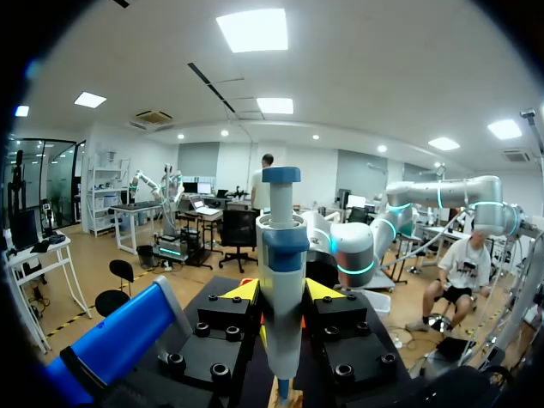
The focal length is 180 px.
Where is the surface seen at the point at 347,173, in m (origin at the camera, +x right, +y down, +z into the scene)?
(2.299, -0.933, 5.166)

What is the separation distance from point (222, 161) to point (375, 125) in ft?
14.417

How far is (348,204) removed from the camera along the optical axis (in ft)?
15.799

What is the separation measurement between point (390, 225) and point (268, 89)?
2.584 metres

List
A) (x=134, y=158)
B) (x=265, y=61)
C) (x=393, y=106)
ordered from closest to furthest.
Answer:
(x=265, y=61) → (x=393, y=106) → (x=134, y=158)

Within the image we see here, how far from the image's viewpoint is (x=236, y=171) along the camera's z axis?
17.944 feet

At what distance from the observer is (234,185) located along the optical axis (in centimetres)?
550.6

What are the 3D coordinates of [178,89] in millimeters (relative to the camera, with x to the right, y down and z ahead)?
(-1445, -1765, 2128)

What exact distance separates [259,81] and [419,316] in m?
3.545

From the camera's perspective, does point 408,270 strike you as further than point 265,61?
Yes

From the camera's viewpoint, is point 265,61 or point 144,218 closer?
point 265,61

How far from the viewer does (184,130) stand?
406.2 cm

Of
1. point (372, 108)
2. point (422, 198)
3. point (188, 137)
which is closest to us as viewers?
point (422, 198)

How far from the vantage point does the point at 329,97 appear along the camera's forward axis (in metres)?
2.343

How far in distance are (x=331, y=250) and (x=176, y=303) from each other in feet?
1.152

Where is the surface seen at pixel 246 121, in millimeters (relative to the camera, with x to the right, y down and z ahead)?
(-563, -1798, 3666)

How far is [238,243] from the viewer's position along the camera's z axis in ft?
7.816

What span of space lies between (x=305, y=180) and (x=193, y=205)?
364.2cm

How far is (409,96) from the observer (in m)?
1.597

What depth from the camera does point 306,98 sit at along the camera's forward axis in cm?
250.5

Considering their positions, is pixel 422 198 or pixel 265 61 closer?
pixel 422 198

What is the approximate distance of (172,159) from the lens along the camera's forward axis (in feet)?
18.415

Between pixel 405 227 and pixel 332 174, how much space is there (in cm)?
336.2
